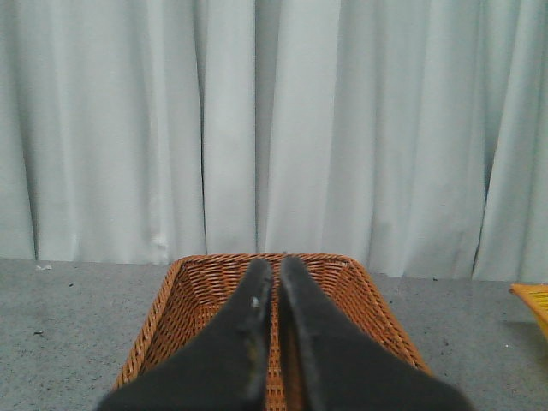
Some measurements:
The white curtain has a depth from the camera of 66.4 centimetres.
